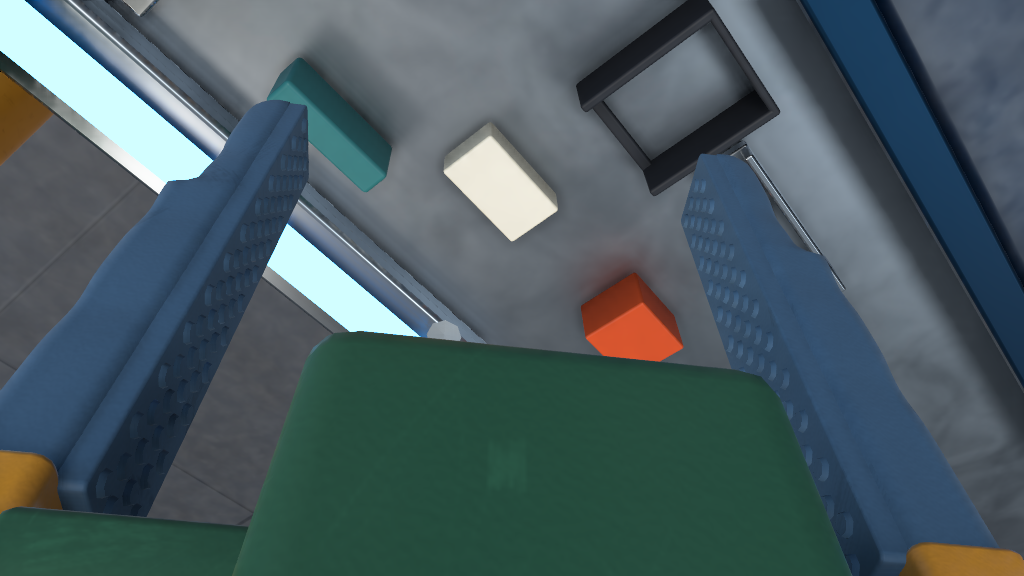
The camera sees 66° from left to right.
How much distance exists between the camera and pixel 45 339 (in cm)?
9.3

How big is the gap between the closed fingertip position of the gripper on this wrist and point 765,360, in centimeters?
7.3

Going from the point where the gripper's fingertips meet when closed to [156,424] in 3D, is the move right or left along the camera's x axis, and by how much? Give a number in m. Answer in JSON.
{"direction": "left", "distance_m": 0.040}

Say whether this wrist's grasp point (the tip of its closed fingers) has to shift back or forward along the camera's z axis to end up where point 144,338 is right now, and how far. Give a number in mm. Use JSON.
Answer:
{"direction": "back", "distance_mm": 71}

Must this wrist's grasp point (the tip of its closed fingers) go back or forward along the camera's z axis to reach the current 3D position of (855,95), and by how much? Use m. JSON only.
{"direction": "forward", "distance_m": 0.264}

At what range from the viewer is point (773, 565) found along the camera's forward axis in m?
0.039

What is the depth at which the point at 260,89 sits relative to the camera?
0.483 meters

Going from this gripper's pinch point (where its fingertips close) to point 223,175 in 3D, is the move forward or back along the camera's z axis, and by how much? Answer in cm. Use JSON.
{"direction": "back", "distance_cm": 3.8}

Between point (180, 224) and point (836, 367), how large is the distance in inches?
3.75

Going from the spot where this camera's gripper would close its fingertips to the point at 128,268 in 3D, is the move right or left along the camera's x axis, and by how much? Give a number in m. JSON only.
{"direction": "left", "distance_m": 0.049}

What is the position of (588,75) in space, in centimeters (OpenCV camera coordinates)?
(4.7, -13.0, 48.1)

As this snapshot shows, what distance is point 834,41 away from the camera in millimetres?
410

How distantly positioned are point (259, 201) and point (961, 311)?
2.015 ft

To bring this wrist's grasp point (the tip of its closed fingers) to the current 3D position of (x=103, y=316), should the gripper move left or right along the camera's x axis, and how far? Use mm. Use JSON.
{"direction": "left", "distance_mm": 48}

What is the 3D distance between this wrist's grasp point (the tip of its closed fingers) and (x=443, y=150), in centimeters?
35.3

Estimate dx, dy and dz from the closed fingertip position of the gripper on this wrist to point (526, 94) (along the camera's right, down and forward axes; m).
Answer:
(0.011, -0.094, 0.323)

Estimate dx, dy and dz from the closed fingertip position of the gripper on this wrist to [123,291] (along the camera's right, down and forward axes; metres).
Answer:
(-0.048, 0.026, -0.065)

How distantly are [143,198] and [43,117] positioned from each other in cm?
74.2

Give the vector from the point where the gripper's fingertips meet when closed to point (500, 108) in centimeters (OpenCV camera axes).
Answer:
(-0.5, -8.7, 32.8)

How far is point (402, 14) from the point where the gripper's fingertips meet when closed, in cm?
32.6
